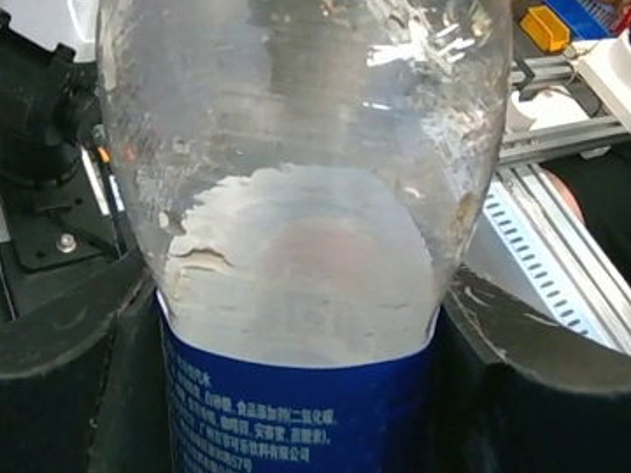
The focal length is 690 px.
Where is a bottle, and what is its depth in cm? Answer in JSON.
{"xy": [305, 14], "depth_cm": 7.4}
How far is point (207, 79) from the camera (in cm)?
7.6
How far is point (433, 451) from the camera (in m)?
0.104
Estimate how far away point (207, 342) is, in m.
0.085
